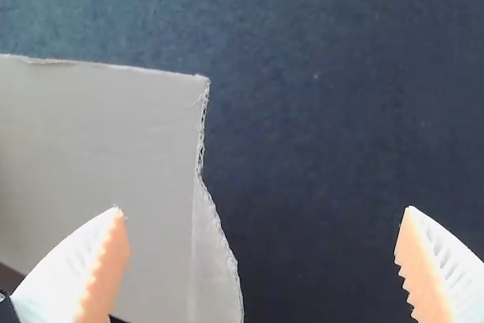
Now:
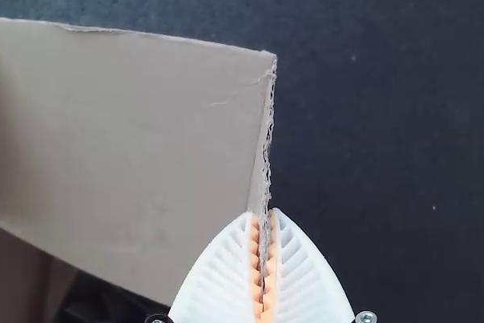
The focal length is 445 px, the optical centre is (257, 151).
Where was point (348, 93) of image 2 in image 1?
[311, 108]
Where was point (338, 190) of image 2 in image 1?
[303, 204]
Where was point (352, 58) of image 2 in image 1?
[316, 73]
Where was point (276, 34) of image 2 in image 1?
[240, 53]
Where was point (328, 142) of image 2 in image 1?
[293, 157]
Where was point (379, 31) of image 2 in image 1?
[342, 45]
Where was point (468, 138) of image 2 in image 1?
[434, 147]
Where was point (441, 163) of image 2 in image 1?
[407, 173]
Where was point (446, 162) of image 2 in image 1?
[412, 172]
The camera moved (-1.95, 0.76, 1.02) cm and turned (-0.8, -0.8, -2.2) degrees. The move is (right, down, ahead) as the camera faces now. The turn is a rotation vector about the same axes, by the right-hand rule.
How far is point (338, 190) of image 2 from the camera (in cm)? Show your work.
Match in image 1: (303, 204)
Lens distortion: small
Corrected for the turn = (303, 204) rotated by (0.8, 0.8, 2.2) degrees = (307, 200)
Parallax in x = 307 − 338 = -31 px
Pixels from centre = 307 − 257 = 50 px
Depth = (focal length × move right − pixels from centre × move ahead) ÷ parallax = (445 × (-1.95) − 50 × 1.02) ÷ (-31) = (-867.75 − 51) ÷ (-31) = -918.75 ÷ (-31) = 29.6 cm
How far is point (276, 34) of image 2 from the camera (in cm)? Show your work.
Match in image 1: (240, 53)
Lens distortion: small
Corrected for the turn = (240, 53) rotated by (0.8, 0.8, 2.2) degrees = (250, 46)
Parallax in x = 250 − 276 = -26 px
Pixels from centre = 250 − 257 = -7 px
Depth = (focal length × move right − pixels from centre × move ahead) ÷ parallax = (445 × (-1.95) − (-7) × 1.02) ÷ (-26) = (-867.75 − (-7.14)) ÷ (-26) = -860.61 ÷ (-26) = 33.1 cm
